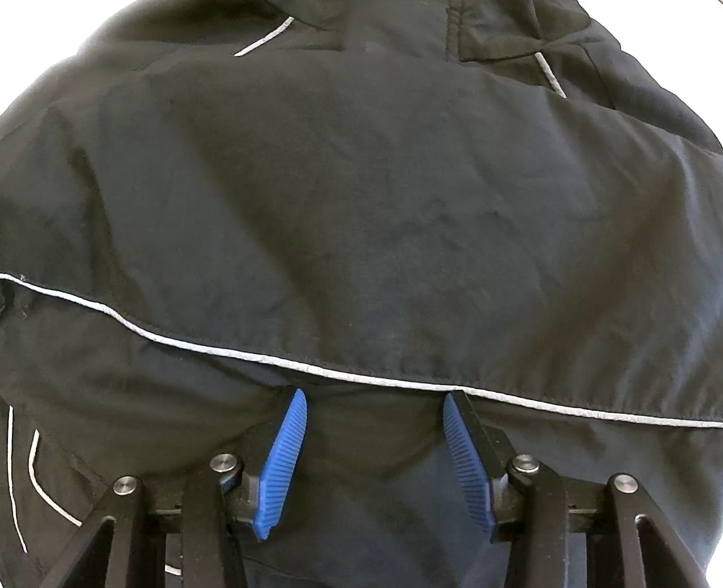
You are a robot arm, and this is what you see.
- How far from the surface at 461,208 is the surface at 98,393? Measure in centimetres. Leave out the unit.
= 17
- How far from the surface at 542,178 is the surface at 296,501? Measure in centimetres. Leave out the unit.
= 16
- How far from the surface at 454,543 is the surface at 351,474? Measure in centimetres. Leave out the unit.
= 5
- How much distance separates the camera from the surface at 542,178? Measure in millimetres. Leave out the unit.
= 122
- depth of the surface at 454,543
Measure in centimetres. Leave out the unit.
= 10
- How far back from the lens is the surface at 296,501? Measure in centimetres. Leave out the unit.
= 11
